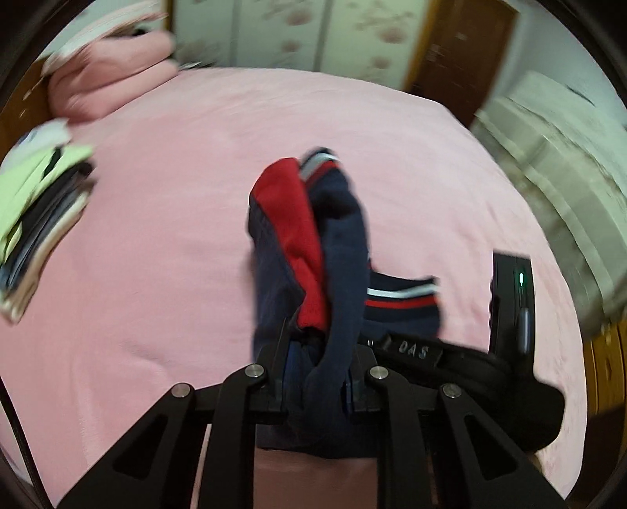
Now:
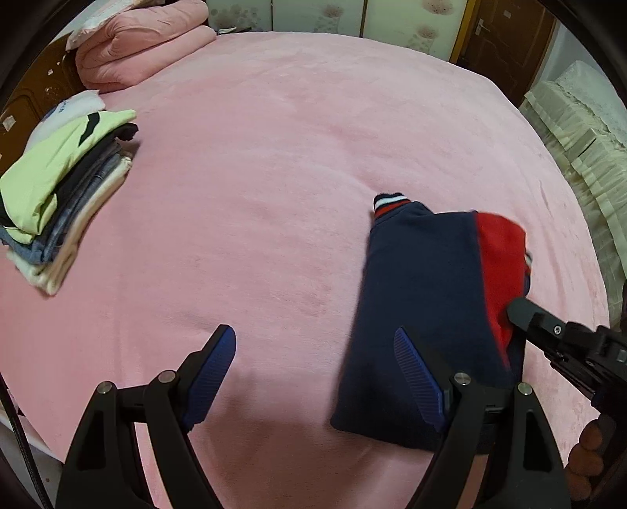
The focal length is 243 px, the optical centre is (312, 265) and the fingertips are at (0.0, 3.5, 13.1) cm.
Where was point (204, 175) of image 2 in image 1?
[148, 213]
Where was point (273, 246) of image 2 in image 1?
[203, 280]
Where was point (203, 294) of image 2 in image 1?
[143, 325]
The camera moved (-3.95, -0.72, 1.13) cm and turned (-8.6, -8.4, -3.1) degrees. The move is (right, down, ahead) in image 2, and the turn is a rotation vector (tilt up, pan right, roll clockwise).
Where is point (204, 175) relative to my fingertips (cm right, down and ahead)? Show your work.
In image 1: (148, 213)
Lens distortion: too large to triangulate
Estimated depth: about 27.5 cm
Right of the camera: about -14.0 cm
Down from the camera: about -11.7 cm
From the fingertips = (right, down, depth) - fingertips = (-14.0, -11.7, 27.5) - (0.0, 3.5, 13.1) = (-14.0, -15.2, 14.4) cm
Is that point where the fingertips would close? no
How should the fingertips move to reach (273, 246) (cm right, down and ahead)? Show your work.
In image 1: (203, 280)
Lens distortion: too large to triangulate
Estimated depth: about 23.3 cm
Right of the camera = (x - centre x) * depth / focal length = (273 - 312) * 23.3 / 243 = -3.7 cm
Down from the camera = (y - centre y) * depth / focal length = (246 - 265) * 23.3 / 243 = -1.8 cm
From the fingertips = (right, down, depth) - fingertips = (-3.7, -1.8, 23.3) - (0.0, 3.5, 13.1) = (-3.7, -5.3, 10.2) cm
Is that point where the fingertips would close? no
